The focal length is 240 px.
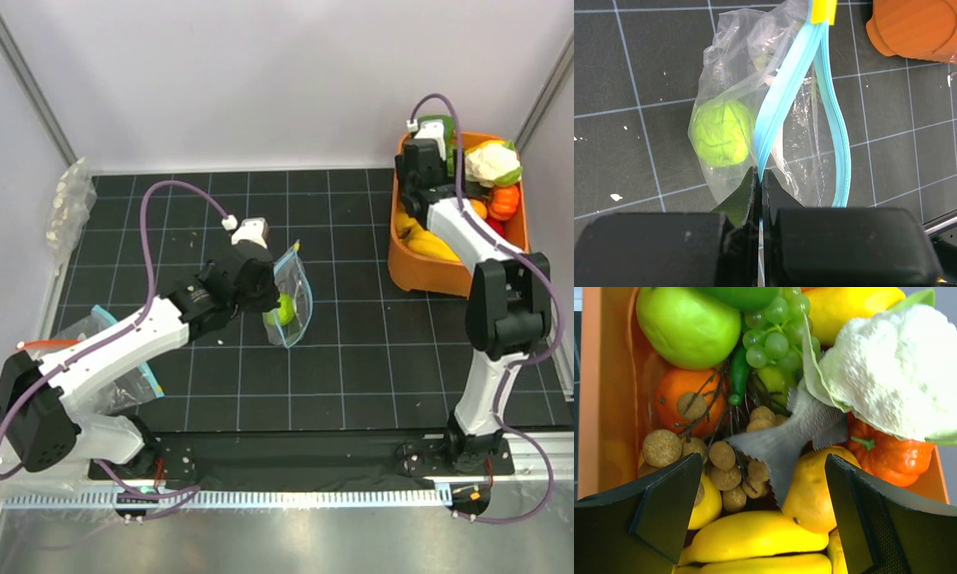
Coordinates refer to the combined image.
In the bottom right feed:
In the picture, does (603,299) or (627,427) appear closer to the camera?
(603,299)

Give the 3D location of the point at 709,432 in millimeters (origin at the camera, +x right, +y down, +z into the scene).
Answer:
(-51, 2, 207)

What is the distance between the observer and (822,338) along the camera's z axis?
0.229 m

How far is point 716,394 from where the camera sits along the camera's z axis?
0.677 ft

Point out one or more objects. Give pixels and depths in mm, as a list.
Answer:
- green apple (688, 326): 162 mm
- oval orange-yellow food (821, 493): 185 mm
- white cauliflower (891, 371): 141 mm

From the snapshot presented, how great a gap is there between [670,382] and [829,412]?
0.465ft

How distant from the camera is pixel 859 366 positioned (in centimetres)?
14.6

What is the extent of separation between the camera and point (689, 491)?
126mm

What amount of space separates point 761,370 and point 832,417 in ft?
0.245

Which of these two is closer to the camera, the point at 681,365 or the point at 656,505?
the point at 656,505

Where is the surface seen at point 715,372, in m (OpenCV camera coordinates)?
(-0.043, -0.049, 0.202)

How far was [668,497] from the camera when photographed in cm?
9.8

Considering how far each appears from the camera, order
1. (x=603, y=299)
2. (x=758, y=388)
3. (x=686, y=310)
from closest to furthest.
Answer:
(x=603, y=299)
(x=686, y=310)
(x=758, y=388)

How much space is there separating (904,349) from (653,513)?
15.8cm

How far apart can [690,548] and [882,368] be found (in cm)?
20.2

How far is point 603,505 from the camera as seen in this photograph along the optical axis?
0.060 m

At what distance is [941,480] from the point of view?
8.47 inches

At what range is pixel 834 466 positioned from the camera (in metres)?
0.131
